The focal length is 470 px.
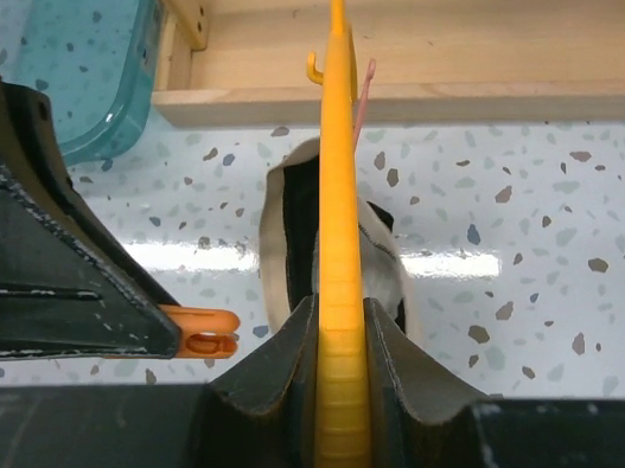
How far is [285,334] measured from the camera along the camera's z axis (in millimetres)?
109

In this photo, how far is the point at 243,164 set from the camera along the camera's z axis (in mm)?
528

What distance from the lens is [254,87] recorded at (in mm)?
542

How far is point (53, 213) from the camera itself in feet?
0.564

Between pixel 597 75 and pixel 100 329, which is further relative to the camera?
pixel 597 75

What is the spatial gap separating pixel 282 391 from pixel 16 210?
14.1 centimetres

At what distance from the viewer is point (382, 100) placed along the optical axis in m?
0.465

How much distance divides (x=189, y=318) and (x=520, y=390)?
35.8cm

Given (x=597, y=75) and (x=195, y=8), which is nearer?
(x=597, y=75)

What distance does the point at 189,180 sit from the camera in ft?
1.756

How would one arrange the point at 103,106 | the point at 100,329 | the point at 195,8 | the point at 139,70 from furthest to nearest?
1. the point at 103,106
2. the point at 195,8
3. the point at 139,70
4. the point at 100,329

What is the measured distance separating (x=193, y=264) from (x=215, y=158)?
0.122 m

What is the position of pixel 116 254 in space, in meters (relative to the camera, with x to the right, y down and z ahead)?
(-0.082, 0.009, 0.202)

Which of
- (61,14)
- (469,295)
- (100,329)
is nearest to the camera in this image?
(100,329)

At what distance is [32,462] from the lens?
3.2cm

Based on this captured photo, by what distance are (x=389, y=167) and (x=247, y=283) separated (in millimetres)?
195

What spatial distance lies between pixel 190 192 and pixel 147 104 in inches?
4.08

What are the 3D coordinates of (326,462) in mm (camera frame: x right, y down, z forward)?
(3, 47, 94)

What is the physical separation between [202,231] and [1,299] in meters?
0.346

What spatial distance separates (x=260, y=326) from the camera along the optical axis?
48.2 cm

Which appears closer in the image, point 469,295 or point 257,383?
point 257,383

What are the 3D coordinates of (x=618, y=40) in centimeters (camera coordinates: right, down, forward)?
(32.7, -20.7, 47.9)

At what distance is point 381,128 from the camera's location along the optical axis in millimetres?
509
